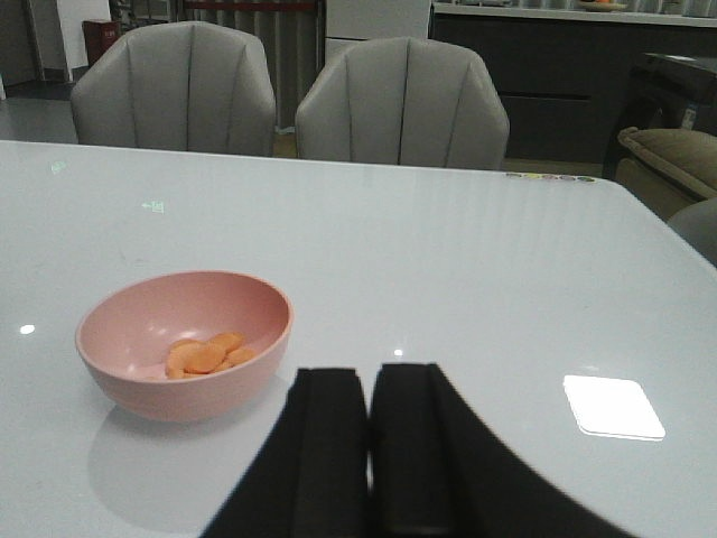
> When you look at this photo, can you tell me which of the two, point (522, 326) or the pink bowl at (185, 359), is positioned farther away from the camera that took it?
Point (522, 326) is the farther one.
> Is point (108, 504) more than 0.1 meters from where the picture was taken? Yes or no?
Yes
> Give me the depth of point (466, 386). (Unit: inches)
Close to 15.9 inches.
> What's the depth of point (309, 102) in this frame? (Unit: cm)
121.8 centimeters, roughly.
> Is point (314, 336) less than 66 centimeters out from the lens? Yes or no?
Yes
